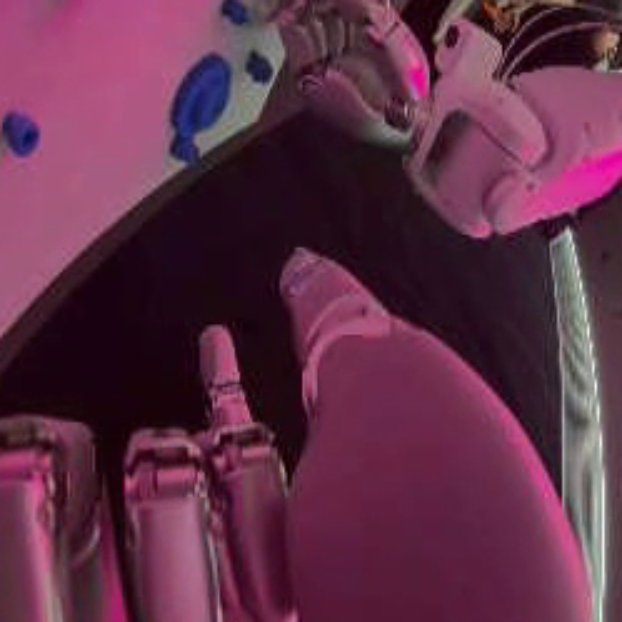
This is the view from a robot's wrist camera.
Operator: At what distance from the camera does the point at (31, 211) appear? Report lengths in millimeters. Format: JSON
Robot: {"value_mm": 163}
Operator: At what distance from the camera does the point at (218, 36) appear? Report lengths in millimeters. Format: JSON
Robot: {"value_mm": 233}
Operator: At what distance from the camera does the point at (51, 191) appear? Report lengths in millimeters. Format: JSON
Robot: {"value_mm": 172}
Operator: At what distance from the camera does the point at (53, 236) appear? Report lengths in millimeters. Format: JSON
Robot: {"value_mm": 198}
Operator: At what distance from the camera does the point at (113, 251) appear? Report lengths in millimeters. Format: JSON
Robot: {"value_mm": 310}
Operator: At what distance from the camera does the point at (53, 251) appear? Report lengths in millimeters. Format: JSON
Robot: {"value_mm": 206}
